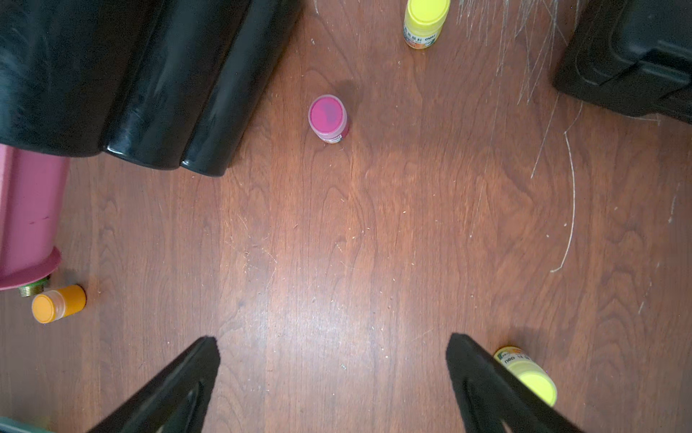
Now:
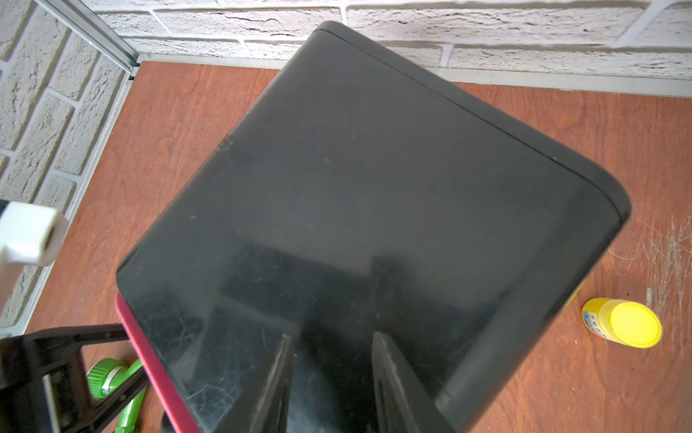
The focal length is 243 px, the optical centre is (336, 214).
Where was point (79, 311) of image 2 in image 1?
out of view
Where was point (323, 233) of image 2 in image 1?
out of view
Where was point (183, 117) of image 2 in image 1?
out of view
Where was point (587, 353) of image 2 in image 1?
[409, 67]
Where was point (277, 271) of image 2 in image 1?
out of view
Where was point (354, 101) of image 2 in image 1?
out of view
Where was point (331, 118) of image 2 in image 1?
out of view
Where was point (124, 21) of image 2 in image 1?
out of view
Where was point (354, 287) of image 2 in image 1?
out of view
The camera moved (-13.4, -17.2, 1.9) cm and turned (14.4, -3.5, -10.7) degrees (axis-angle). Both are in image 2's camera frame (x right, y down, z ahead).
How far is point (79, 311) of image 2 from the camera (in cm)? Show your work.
In image 1: out of view, so can't triangulate
Estimated depth ≈ 35.8 cm
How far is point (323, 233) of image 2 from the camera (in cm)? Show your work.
In image 1: out of view, so can't triangulate
Estimated depth ≈ 12.1 cm
